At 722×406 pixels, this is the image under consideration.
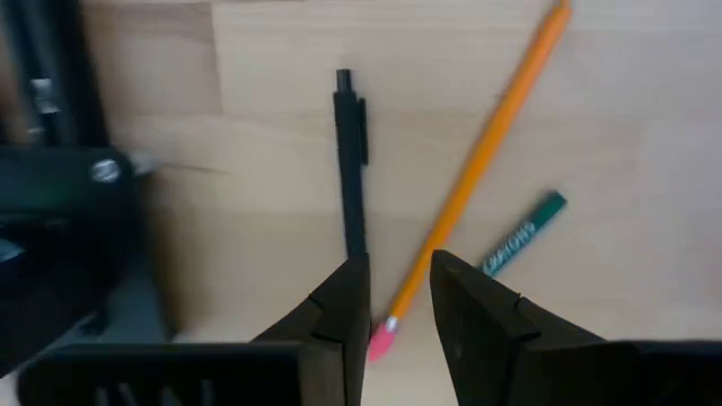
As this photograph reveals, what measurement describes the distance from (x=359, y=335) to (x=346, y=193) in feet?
0.322

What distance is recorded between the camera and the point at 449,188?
0.564 ft

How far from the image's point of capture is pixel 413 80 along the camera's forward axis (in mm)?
157

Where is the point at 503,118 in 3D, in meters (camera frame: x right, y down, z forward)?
(0.060, -0.038, 0.157)

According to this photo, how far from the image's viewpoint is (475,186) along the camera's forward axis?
17.1 centimetres

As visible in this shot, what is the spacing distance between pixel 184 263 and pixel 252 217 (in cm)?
4.8

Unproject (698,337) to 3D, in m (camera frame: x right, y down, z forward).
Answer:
(0.176, 0.069, 0.191)

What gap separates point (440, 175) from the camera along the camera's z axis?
170mm

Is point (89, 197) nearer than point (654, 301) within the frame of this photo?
Yes

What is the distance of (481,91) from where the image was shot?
0.158 m

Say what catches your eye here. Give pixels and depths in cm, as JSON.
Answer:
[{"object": "orange pencil", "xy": [485, 147], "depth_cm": 16.2}, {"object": "black pen", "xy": [351, 169], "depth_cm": 16.8}, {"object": "green crayon", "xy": [521, 235], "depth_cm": 17.4}]

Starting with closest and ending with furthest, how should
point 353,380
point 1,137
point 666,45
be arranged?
point 353,380
point 666,45
point 1,137

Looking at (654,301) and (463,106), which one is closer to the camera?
(463,106)

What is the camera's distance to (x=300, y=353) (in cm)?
4.0

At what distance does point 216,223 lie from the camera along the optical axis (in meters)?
0.184

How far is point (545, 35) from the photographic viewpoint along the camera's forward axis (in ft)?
0.482

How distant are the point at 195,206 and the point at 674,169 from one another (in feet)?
0.742

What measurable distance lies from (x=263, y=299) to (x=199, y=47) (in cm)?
12.7
